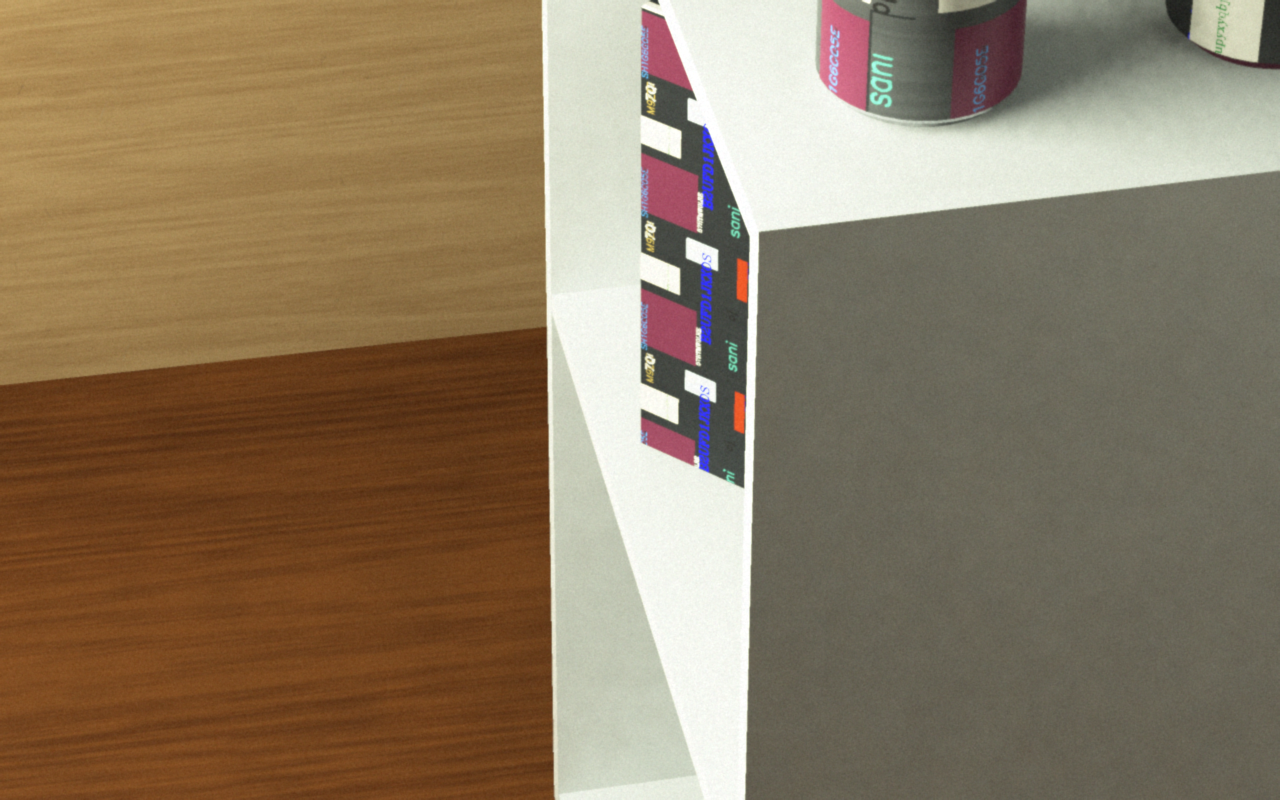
### Can you tell how far the spot at pixel x=60, y=689 is from the camera?
Close to 1.93 metres.

### Can you tell how far the spot at pixel x=697, y=789 is from the camera?
Close to 1.86 metres.

### Can you tell how far the spot at pixel x=585, y=639 is from the camera?
Close to 1.81 metres.

### Can you tell how far the spot at pixel x=568, y=570 is from the camera?
Close to 1.78 metres.

### Can you tell how far the spot at pixel x=561, y=421 is from the camera?
Close to 1.73 metres.

